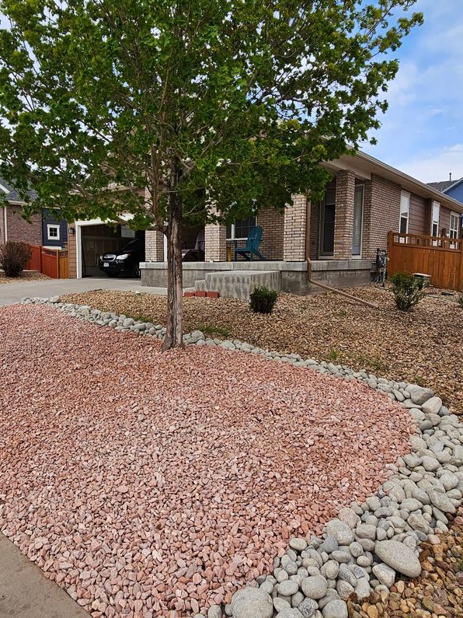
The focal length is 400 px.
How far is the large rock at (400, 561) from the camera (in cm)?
207.6
